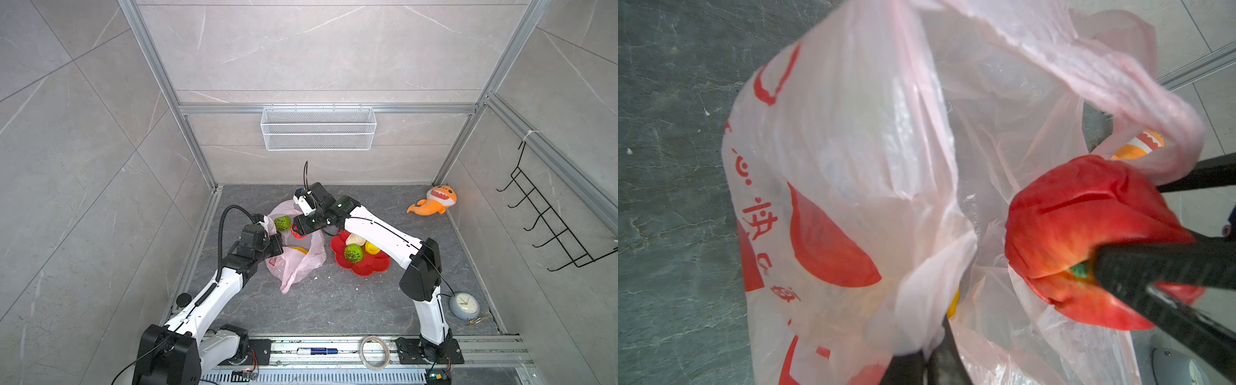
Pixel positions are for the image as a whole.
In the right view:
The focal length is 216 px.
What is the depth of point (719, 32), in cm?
20.8
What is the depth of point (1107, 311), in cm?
8.5
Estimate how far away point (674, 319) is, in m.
0.151
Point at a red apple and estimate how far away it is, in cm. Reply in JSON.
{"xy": [1086, 240], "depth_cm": 8.0}
